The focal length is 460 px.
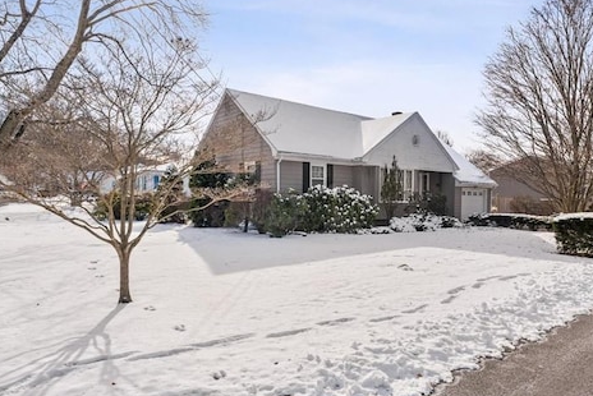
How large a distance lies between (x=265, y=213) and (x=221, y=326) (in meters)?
9.87

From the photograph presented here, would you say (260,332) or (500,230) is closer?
(260,332)

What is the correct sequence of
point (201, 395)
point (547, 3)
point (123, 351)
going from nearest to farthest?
point (201, 395) < point (123, 351) < point (547, 3)

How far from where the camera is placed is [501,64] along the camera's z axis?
1731 centimetres

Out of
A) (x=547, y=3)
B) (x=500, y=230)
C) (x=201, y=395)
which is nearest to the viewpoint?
(x=201, y=395)

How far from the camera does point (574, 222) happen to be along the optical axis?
12172 mm

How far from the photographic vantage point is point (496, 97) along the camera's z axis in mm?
17543

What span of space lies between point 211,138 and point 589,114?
14.6 metres

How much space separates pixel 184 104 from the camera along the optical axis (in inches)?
253

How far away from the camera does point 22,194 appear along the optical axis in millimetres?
6034

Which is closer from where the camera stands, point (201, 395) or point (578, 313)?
point (201, 395)

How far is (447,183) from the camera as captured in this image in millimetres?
23710

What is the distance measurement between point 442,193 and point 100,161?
66.0 feet

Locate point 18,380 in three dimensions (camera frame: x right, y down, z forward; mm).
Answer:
(-2475, 1626, 4172)

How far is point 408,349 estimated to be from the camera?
4.79 metres

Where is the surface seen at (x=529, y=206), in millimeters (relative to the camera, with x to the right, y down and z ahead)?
(13617, 494, 26651)

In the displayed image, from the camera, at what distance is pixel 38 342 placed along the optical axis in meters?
5.13

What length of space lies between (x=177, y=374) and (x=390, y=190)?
1630cm

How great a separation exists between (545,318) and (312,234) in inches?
405

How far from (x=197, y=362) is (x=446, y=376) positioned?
2377mm

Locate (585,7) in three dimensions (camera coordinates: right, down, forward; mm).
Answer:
(10119, -6667, 16113)

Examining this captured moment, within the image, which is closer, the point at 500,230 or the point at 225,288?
the point at 225,288

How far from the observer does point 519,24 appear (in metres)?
17.2
